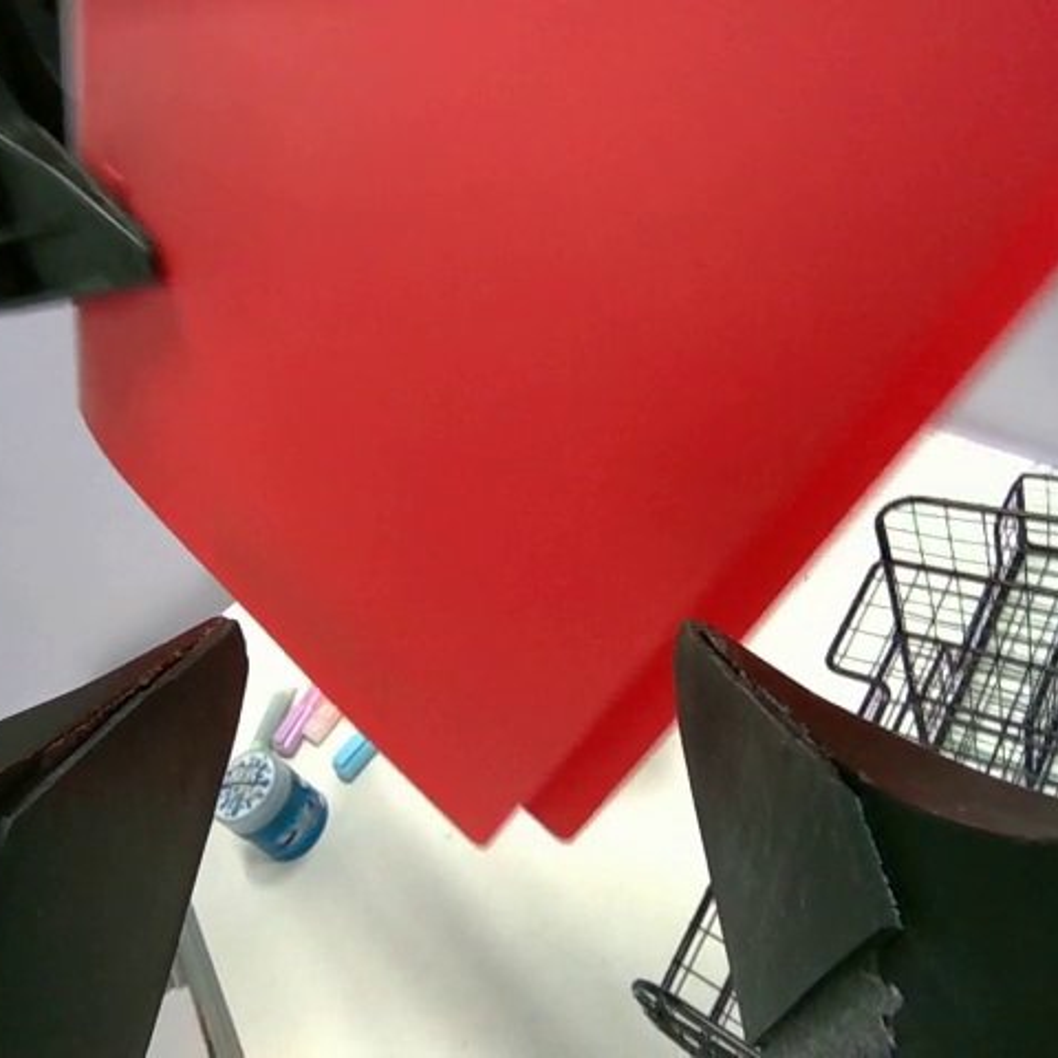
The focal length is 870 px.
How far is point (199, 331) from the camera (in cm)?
26.2
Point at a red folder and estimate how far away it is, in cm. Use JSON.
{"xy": [563, 303], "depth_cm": 18.2}
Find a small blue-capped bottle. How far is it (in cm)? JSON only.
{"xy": [267, 803], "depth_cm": 65.8}
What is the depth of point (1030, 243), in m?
0.135
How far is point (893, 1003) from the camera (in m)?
0.070
